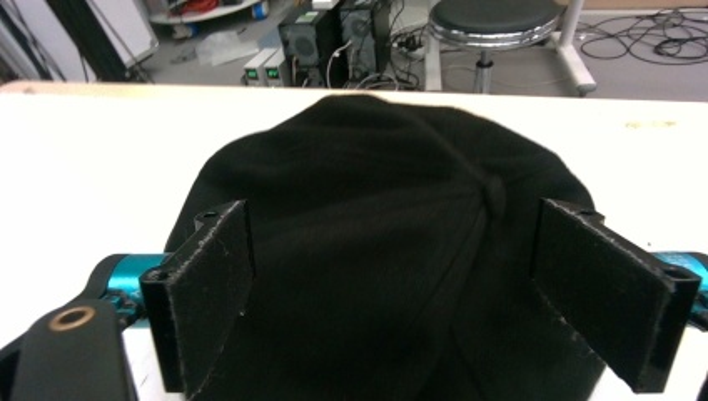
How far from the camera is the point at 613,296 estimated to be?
0.233 feet

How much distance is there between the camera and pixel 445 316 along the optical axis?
0.137m

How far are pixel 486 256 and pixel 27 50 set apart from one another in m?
1.371

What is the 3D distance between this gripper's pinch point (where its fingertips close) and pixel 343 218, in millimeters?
39

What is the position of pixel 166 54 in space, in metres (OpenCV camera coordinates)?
(-1.257, -0.976, 2.415)

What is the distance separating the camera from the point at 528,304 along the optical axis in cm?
16.4

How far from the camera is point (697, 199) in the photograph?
243mm

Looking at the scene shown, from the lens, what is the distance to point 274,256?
14.7cm

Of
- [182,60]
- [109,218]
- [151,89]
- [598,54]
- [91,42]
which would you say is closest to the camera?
[109,218]

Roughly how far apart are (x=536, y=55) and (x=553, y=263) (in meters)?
1.983

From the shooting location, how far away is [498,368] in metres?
0.146

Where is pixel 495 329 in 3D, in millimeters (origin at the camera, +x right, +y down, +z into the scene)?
(62, 57, 160)

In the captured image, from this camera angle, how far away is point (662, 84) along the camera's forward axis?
1.442 m

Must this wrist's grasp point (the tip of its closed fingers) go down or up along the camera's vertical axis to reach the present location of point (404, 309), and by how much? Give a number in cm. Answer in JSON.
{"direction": "down", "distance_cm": 3.5}

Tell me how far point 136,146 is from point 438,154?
34.2 centimetres

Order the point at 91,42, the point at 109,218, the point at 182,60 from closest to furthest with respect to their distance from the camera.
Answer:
1. the point at 109,218
2. the point at 91,42
3. the point at 182,60

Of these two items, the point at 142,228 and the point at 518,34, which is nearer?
the point at 142,228

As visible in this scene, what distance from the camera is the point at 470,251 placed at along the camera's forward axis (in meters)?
0.146

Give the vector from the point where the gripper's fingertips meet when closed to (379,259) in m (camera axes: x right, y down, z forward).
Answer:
(0.001, 0.017, 0.030)

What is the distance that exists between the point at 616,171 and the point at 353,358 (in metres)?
0.249

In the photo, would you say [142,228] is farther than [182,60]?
No

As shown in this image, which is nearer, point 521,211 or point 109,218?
point 521,211

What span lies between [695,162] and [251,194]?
0.319 metres

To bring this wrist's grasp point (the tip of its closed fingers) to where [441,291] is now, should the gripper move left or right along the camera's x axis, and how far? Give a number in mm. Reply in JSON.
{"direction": "right", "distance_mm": 25}

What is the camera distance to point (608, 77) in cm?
152.6

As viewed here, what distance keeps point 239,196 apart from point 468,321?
0.128 metres

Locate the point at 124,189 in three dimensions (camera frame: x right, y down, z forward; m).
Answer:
(-0.208, -0.009, 0.328)
